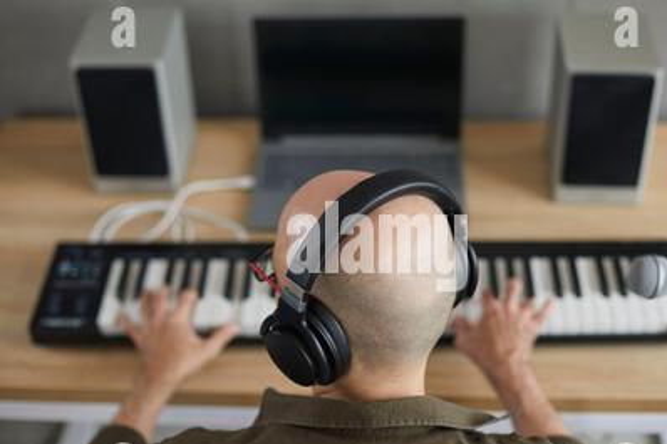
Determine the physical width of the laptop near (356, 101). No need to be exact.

31 cm

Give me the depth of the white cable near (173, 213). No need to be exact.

209 cm

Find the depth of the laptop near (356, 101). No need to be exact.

214 cm

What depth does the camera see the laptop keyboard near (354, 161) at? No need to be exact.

215 cm

